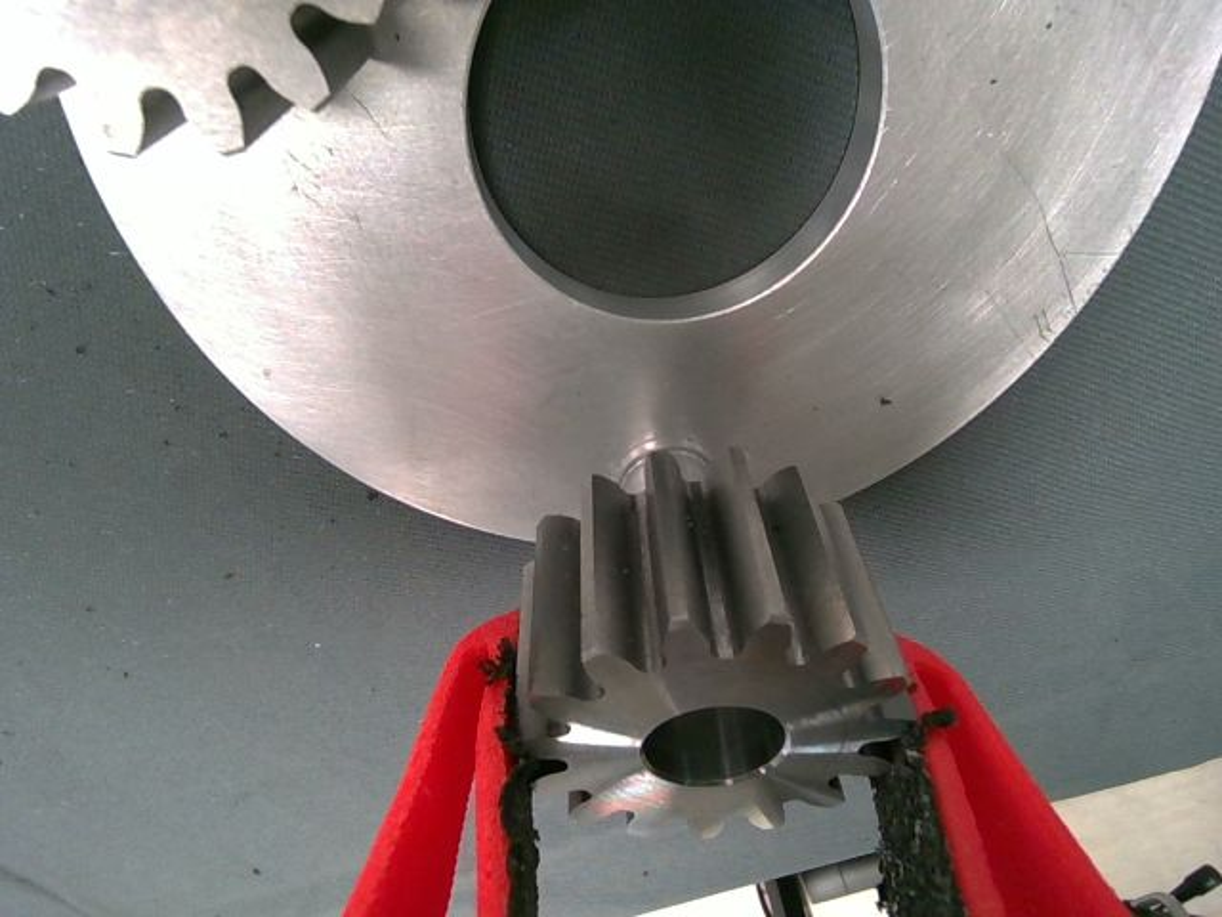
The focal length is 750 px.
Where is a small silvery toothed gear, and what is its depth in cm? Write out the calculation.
Pixel: (715, 673)
Edge pixels: (521, 667), (883, 614)
Apparent size = √((883 − 521)² + (667 − 614)²) = 366 px
Physical size ≈ 3.7 cm
Distance = focal length × physical size ÷ apparent size = 750 × 3.7 ÷ 366 = 7.6 cm
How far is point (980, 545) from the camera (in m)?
0.150
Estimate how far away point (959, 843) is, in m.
0.068
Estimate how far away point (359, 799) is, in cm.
17.6
